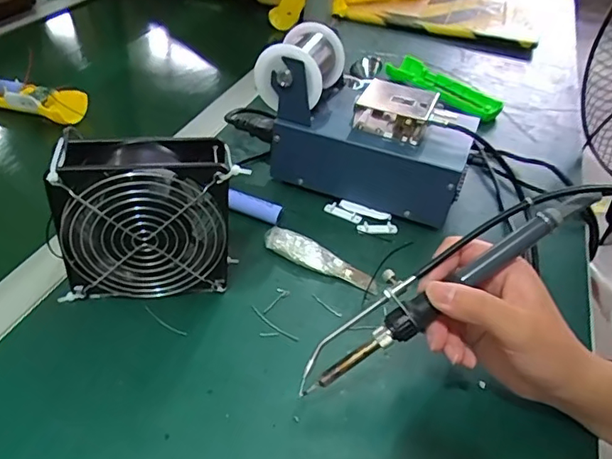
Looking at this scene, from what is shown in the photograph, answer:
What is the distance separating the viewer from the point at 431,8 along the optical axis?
0.995m

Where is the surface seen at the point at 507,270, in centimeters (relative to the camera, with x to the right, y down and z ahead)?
(12.3, 2.5, 33.5)

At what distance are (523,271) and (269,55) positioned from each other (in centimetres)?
28.1

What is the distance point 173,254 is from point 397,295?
16.4 cm

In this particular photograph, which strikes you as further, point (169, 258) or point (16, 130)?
point (16, 130)

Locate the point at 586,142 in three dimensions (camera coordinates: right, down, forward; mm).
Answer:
(331, -103, 655)

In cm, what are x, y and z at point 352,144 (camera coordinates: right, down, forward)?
(4.2, -7.8, 48.8)

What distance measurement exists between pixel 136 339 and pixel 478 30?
0.792 metres

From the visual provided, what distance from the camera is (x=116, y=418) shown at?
325mm

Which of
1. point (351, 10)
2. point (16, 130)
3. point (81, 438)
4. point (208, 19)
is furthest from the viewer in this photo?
point (208, 19)

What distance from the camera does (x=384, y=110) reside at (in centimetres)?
50.1

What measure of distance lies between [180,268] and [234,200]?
0.122m

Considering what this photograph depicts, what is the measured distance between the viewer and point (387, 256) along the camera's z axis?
47.6cm

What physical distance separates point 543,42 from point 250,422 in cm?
75.6

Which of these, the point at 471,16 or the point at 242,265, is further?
the point at 471,16

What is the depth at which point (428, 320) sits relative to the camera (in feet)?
1.076

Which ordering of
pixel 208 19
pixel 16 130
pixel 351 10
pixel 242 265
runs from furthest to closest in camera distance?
pixel 208 19, pixel 351 10, pixel 16 130, pixel 242 265

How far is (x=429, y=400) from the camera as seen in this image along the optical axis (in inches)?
14.54

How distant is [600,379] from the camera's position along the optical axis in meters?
0.327

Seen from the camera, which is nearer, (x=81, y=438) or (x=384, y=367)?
(x=81, y=438)

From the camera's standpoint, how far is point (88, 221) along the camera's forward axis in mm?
350

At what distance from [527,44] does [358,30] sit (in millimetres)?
270

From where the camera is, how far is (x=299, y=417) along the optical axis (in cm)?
34.5
